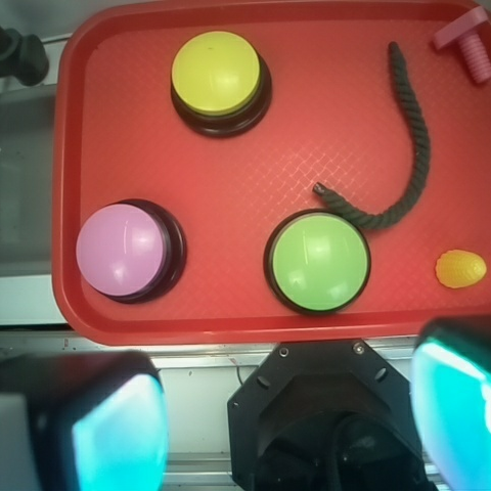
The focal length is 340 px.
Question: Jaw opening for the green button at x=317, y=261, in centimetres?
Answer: Approx. 8 cm.

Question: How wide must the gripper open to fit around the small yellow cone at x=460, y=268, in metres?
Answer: Approx. 0.04 m.

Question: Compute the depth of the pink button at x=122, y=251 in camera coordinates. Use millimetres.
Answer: Approx. 244 mm.

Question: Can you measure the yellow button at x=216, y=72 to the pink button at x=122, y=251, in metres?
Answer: Approx. 0.15 m.

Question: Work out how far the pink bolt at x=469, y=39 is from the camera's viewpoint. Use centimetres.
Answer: Approx. 28 cm.

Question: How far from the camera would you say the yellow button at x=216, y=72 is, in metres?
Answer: Approx. 0.26 m.

